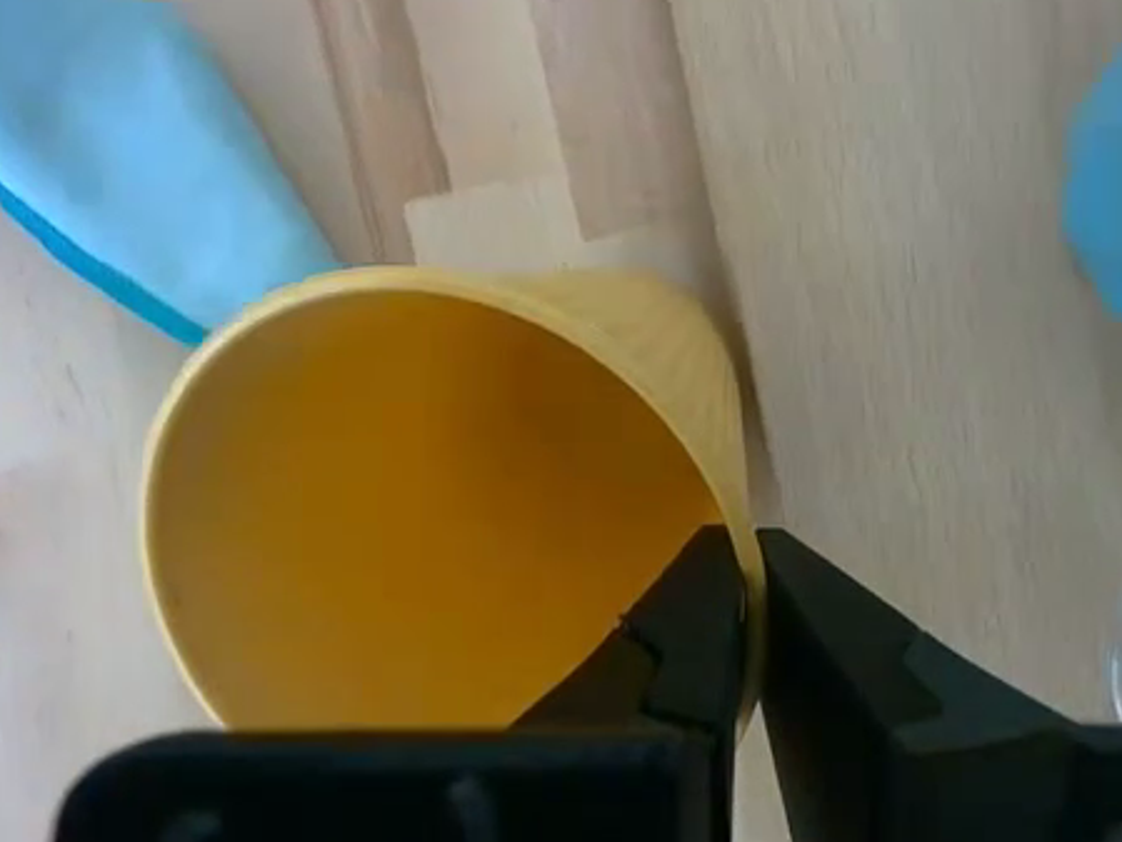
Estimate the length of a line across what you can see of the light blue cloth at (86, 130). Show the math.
Physical span ≈ 6.3 cm
Edge pixels: (18, 221), (173, 16)
Span in pixels = √((173 − 18)² + (221 − 16)²) = 257 px
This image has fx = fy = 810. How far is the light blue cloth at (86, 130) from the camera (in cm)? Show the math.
Depth = focal length × physical span ÷ span in pixels = 810 × 6.3 ÷ 257 = 19.9 cm
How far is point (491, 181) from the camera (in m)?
0.216
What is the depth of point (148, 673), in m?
0.211
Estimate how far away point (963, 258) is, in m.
0.174
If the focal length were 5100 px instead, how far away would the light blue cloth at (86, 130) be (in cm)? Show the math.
Depth = focal length × physical span ÷ span in pixels = 5100 × 6.3 ÷ 257 = 125.0 cm
